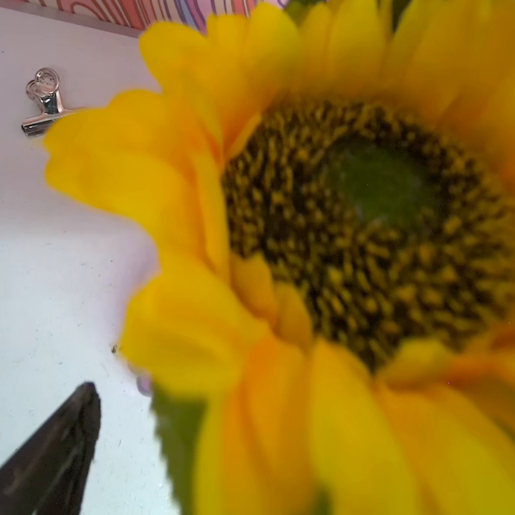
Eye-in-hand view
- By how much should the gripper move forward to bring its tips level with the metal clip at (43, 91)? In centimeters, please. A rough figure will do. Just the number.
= 28
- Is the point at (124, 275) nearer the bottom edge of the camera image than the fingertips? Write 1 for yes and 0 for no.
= 0
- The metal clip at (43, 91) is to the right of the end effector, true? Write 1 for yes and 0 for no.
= 0
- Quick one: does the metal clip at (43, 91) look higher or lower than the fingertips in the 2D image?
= higher
